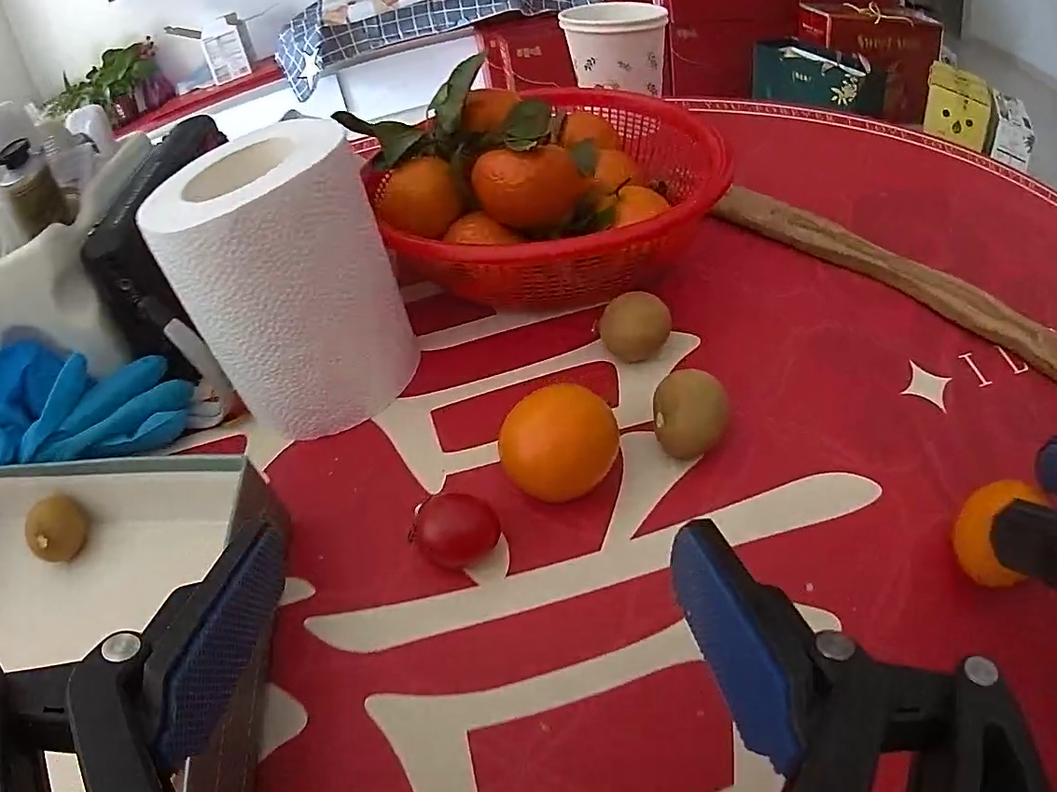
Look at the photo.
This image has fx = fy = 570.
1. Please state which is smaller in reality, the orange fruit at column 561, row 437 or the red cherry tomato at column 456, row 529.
the red cherry tomato
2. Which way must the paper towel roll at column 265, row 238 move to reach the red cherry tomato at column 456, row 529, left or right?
right
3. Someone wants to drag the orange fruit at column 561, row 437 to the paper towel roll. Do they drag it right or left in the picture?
left
